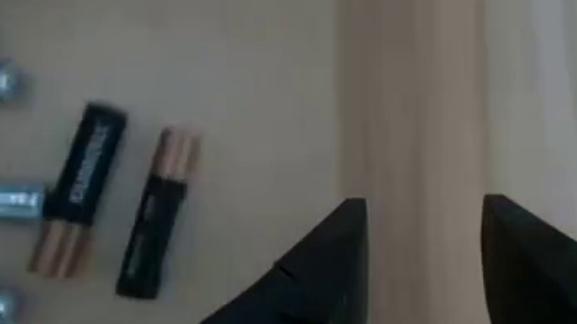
Looking at this picture, how long is the Duracell battery at 71,208?
4.2 cm
Judging by the image, how wide do you think the Duracell battery at 71,208 is?
1.0 cm
